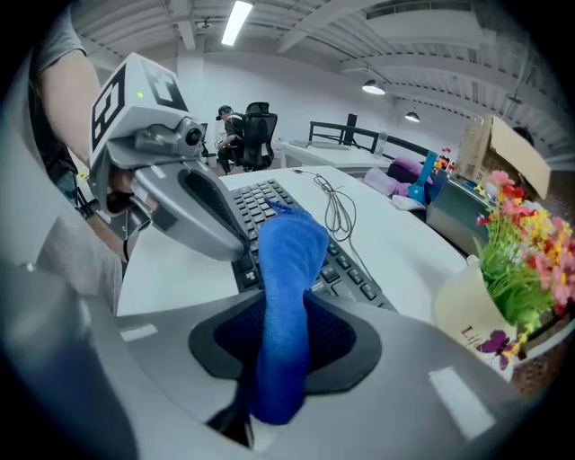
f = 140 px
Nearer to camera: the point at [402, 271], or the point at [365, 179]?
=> The point at [402, 271]
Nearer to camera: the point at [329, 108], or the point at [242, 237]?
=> The point at [242, 237]
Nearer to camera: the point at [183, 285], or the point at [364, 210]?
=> The point at [183, 285]
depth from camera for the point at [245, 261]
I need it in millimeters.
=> About 147 millimeters
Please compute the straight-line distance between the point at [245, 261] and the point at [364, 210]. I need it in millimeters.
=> About 262 millimeters
